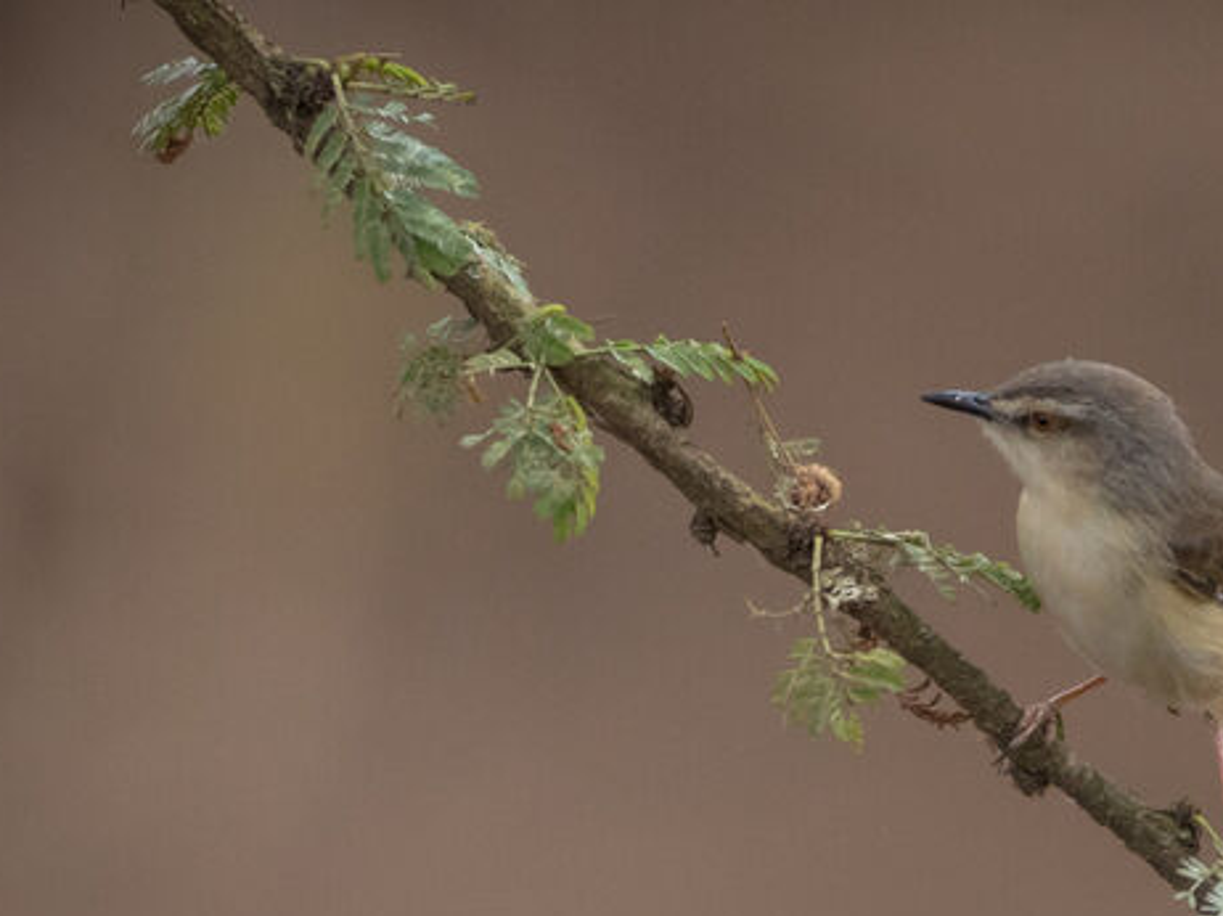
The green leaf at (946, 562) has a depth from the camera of 14 inches.
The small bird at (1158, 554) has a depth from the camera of 17 inches.
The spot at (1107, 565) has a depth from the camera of 17 inches.
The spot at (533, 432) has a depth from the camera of 13 inches.
